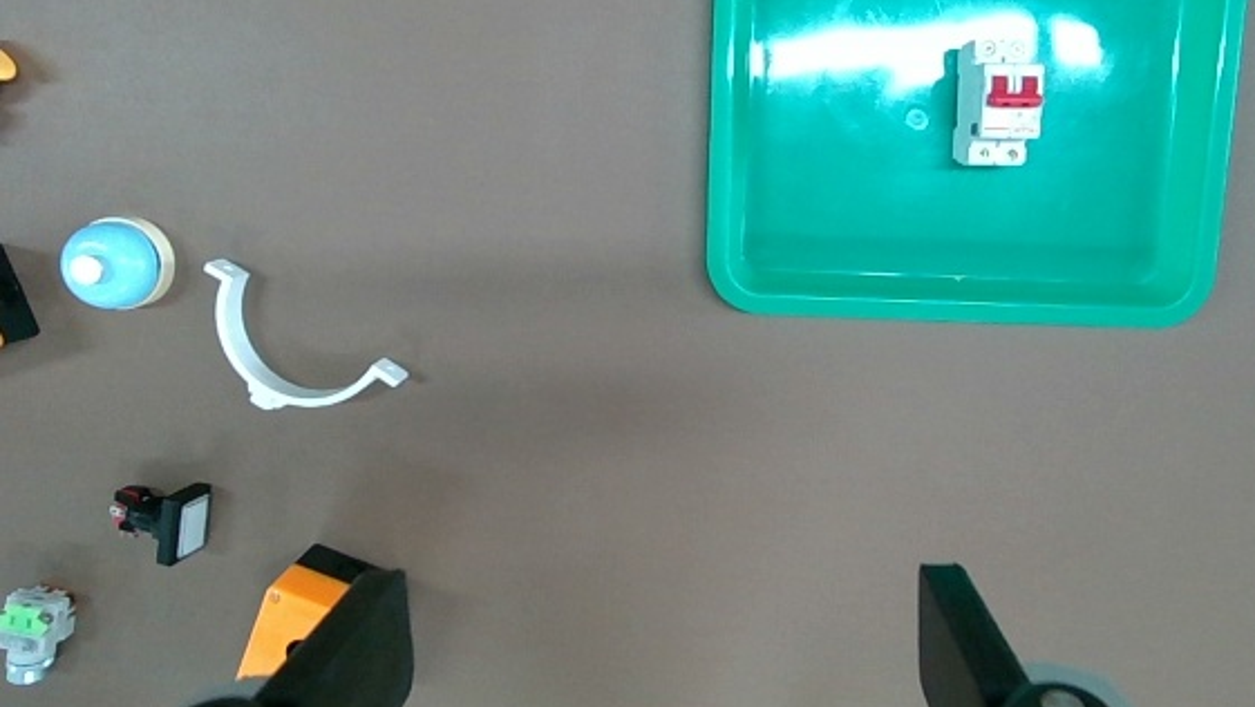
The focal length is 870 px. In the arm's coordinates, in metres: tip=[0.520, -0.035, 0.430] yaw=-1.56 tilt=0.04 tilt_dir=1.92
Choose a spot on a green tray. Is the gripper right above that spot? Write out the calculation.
Green tray: at (846, 213)
Spot straight below the gripper: (723, 277)
Gap right in the picture: about 0.082 m
Gap up in the picture: about 0.040 m
Picture right, in the arm's axes = (cos(yaw), sin(yaw)) = (cos(-1.56), sin(-1.56)) = (0.011, -1.000)
Picture up, in the arm's axes = (-sin(yaw), cos(yaw)) = (1.000, 0.011)
Move = gap right * picture right + gap up * picture up = 0.082 * (0.011, -1.000) + 0.040 * (1.000, 0.011) = (0.041, -0.082) m
New position = tip + move = (0.520, -0.035) + (0.041, -0.082) = (0.561, -0.117) m
Length of the move = sqrt(0.041^2 + (-0.082)^2) = 0.092 m
Lined up (within 0.02 m)? 0.092 >= 0.02, so no
